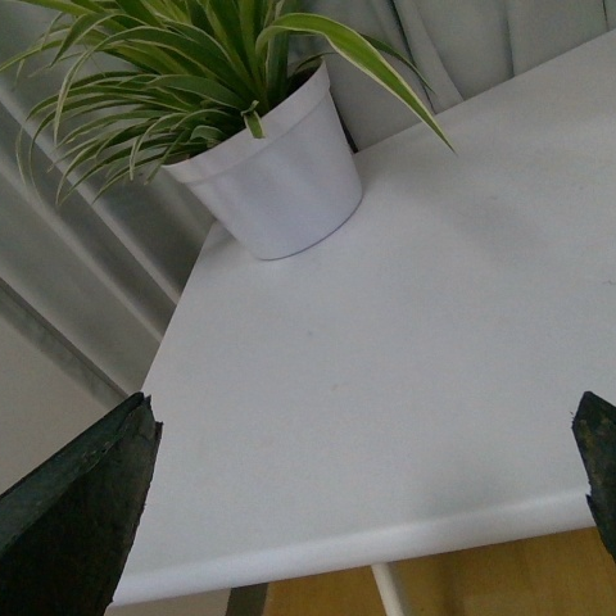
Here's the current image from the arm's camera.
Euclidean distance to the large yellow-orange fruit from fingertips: Can't see any large yellow-orange fruit.
white plant pot visible: Yep.
